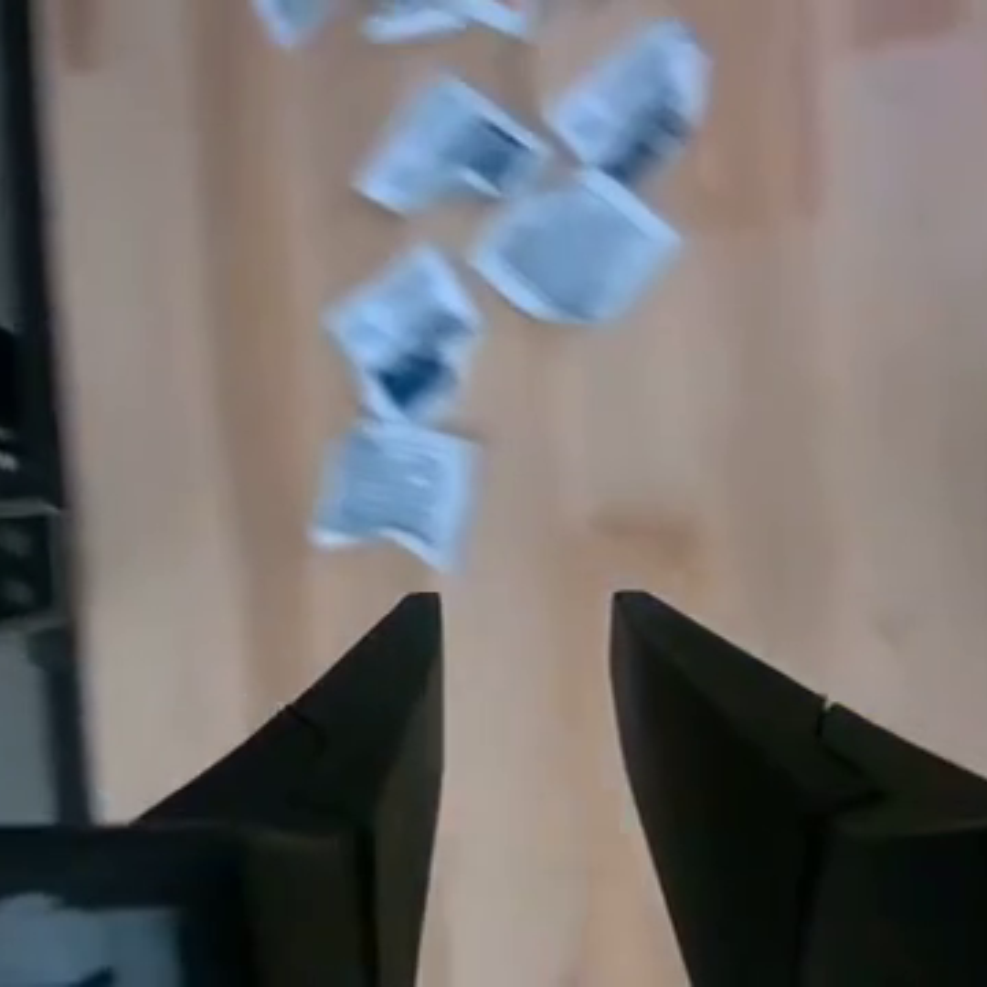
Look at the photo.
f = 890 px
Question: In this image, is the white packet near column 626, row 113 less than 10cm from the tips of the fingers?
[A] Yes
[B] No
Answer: B

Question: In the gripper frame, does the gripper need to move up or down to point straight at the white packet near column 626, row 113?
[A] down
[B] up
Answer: B

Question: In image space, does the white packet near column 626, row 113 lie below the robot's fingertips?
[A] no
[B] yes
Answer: A

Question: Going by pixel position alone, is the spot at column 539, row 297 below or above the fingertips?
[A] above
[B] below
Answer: A

